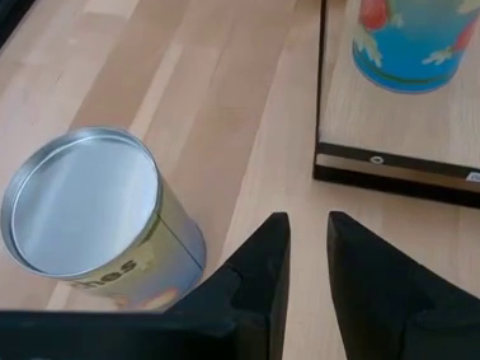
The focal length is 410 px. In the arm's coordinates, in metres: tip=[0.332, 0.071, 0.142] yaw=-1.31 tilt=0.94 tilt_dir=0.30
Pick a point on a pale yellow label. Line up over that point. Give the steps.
Pale yellow label: pixel (145, 263)
Going straight down, the gripper lands at: (299, 334)
Error right in the picture ≈ -0.068 m
Error up in the picture ≈ 0.016 m
Picture right, in the arm's axes = (cos(yaw), sin(yaw)) = (cos(-1.31), sin(-1.31)) = (0.258, -0.966)
Picture up, in the arm's axes = (-sin(yaw), cos(yaw)) = (0.966, 0.258)
Move = error right * picture right + error up * picture up = -0.068 * (0.258, -0.966) + 0.016 * (0.966, 0.258) = (-0.002, 0.070) m
Target = tip + move = (0.332, 0.071) + (-0.002, 0.070) = (0.330, 0.141) m
Distance to move = sqrt((-0.002)^2 + 0.070^2) = 0.070 m
Lined up to begin with (within 0.02 m)? 0.070 >= 0.02, so no
